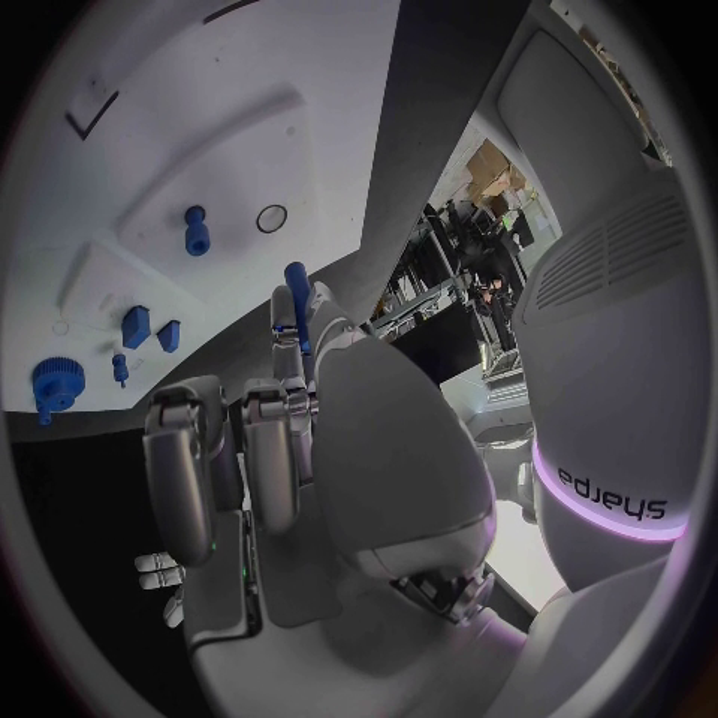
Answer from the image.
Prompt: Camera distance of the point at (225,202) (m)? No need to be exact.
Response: 0.09 m

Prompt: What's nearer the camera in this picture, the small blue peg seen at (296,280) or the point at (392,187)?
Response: the small blue peg seen at (296,280)

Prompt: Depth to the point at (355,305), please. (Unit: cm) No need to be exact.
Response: 45 cm

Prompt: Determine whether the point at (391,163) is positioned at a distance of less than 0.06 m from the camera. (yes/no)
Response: no

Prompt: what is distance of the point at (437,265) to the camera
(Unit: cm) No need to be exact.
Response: 124 cm

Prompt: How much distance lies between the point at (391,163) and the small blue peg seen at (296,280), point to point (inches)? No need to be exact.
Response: 5 in

